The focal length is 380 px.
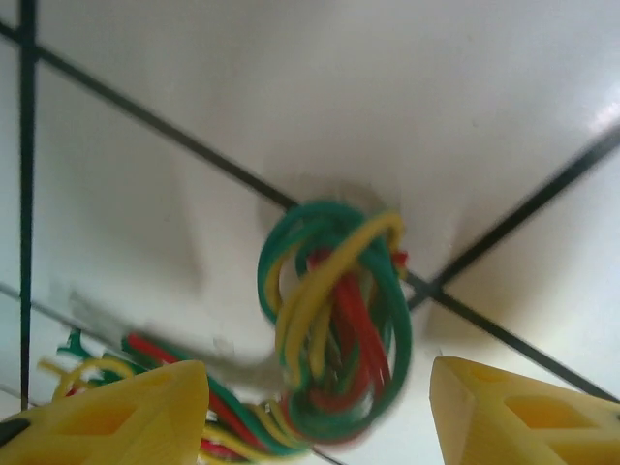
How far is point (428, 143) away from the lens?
2.72 inches

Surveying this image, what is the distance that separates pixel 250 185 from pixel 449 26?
4.8 centimetres

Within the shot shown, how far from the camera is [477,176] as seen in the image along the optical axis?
7.1cm

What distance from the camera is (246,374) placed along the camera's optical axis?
0.432ft

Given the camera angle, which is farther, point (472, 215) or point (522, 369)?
point (522, 369)

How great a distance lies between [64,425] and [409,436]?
0.107 m

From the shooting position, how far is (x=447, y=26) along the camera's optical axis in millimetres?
58

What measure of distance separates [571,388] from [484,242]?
0.174 feet

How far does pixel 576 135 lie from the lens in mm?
62

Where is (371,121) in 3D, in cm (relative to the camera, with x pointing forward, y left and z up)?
(6.9, -1.1, 2.1)

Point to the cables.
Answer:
(334, 329)

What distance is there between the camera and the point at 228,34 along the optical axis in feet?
0.217

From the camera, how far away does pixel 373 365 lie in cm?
7.5

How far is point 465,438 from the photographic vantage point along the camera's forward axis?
0.074 metres

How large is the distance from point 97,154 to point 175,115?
26mm

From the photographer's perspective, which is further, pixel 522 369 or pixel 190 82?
pixel 522 369

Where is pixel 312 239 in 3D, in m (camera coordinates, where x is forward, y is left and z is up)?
(0.076, -0.001, -0.001)
